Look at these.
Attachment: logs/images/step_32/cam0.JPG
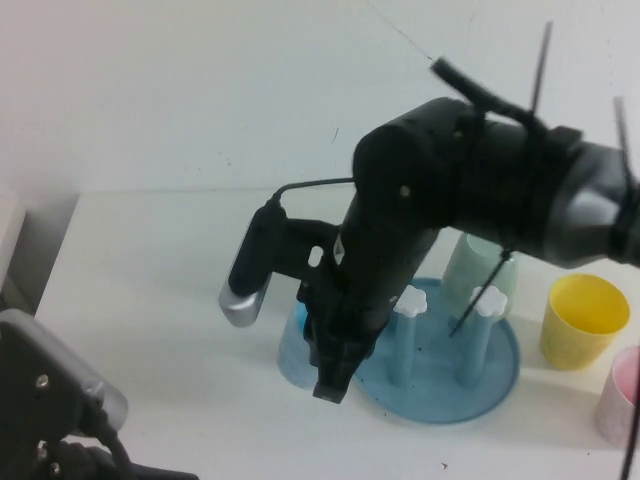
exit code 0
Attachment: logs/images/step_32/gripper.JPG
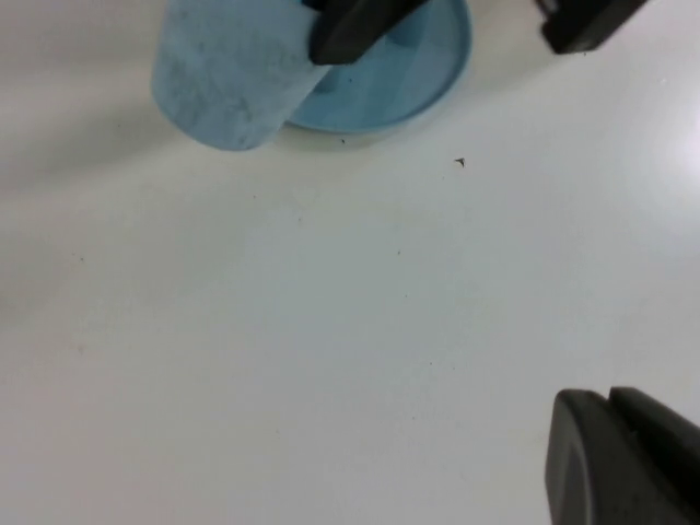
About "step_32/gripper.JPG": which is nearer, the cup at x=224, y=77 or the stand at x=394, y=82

cup

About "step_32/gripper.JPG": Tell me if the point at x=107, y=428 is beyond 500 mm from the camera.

no

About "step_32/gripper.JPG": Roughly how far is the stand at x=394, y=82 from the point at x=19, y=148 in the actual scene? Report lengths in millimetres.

216

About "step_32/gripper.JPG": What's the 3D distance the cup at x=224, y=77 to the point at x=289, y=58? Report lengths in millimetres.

33

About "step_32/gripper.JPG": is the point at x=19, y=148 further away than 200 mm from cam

yes

